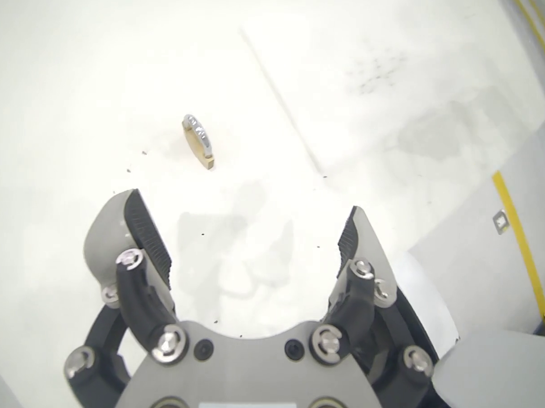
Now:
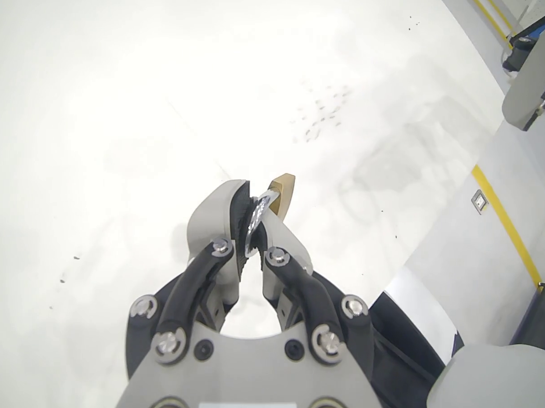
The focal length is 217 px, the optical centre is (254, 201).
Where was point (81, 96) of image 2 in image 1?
[167, 15]
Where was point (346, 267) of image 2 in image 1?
[379, 218]
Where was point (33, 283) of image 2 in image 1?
[102, 169]
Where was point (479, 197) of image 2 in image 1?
[501, 217]
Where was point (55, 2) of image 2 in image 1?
out of view
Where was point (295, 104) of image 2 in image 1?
[355, 58]
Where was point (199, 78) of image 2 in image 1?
[272, 18]
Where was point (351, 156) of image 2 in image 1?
[399, 117]
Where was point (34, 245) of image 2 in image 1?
[108, 135]
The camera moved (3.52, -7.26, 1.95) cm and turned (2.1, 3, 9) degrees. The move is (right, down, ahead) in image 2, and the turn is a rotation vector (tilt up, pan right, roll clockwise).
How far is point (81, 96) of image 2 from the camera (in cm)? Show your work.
In image 1: (167, 15)
Lens distortion: too large to triangulate
Depth by eye ≈ 20.7 cm
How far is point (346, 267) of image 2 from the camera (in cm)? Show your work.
In image 1: (379, 218)
Lens distortion: small
Corrected for the turn = (379, 218) rotated by (-2.1, -3, -9) degrees = (366, 207)
Shift in y = 207 - 267 = -60 px
Pixels from centre = 207 - 201 = 6 px
Depth = (focal length · move down - pixels from centre · move ahead) / shift = (217 · (-7.26) - 6 · 1.95) / (-60) = (-1575.42 - 11.7) / (-60) = -1587.12 / (-60) = 26.5 cm
